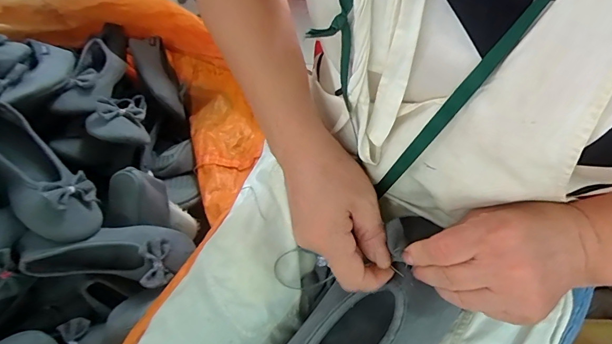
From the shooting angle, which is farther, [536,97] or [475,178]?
[475,178]

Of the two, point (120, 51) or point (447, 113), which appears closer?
point (447, 113)

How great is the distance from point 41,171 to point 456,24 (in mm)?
629

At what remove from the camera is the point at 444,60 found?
0.628 ft

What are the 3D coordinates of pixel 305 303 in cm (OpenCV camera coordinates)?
(0.0, 12.8, 35.4)

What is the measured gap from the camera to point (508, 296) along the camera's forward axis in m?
0.219

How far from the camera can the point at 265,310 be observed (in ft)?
1.058

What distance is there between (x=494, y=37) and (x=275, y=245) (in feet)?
0.825

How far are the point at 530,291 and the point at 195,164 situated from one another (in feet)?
2.128

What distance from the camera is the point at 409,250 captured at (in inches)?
10.74

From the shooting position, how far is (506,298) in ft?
0.723

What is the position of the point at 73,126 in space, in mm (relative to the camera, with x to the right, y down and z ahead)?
(-422, -82, 715)

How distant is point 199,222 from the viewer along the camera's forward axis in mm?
687

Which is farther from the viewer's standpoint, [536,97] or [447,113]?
[447,113]

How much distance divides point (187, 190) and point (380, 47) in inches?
22.88

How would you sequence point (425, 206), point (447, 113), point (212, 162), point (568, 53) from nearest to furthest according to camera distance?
point (568, 53)
point (447, 113)
point (425, 206)
point (212, 162)

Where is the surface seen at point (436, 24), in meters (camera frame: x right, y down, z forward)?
(0.066, -0.074, 0.185)

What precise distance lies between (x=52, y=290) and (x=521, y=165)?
723mm

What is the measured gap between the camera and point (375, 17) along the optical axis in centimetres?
19.3

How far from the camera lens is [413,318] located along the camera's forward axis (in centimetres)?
28.6

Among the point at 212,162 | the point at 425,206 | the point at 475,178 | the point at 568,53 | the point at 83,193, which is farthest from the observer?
the point at 212,162

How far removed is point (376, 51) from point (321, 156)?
0.314ft

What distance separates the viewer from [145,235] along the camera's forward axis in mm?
590
